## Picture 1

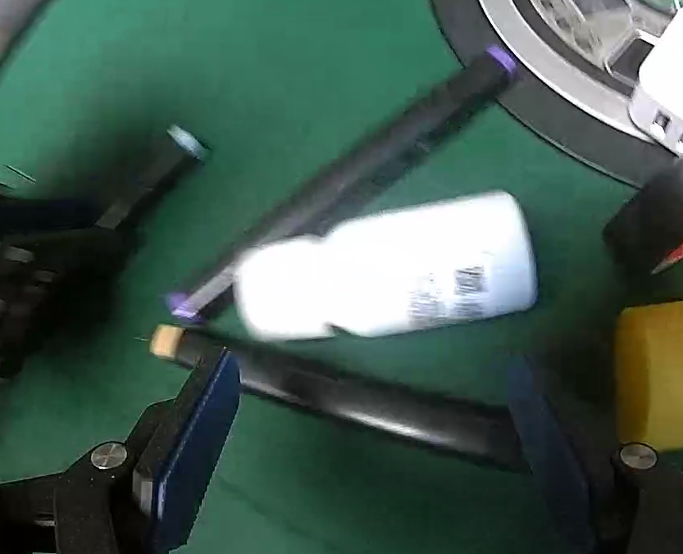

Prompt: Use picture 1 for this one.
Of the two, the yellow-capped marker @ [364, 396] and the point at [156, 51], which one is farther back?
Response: The point at [156, 51]

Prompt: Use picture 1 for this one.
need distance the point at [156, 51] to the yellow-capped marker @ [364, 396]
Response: Approx. 0.174 m

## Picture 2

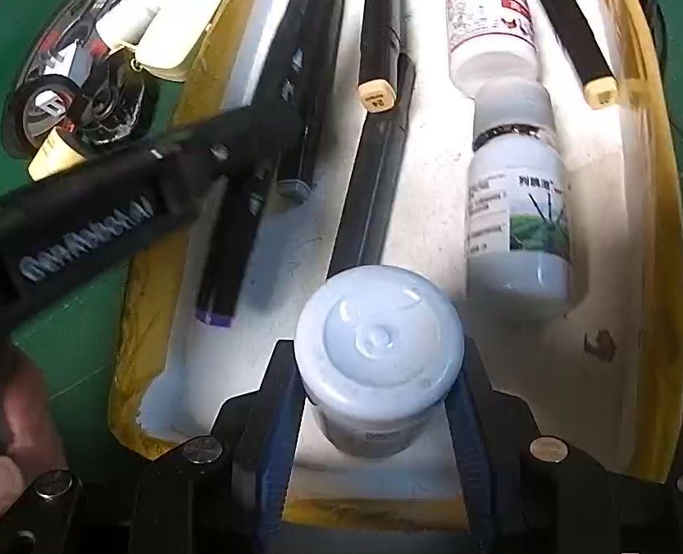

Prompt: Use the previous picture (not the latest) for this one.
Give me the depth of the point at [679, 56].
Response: Approx. 0.116 m

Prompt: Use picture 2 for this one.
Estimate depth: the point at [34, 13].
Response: Approx. 0.460 m

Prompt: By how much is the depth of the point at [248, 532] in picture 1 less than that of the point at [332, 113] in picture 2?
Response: 0.083 m

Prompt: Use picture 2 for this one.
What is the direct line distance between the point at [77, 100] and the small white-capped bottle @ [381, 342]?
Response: Approx. 0.289 m

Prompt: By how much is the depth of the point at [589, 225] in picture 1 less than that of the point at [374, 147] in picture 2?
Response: 0.058 m

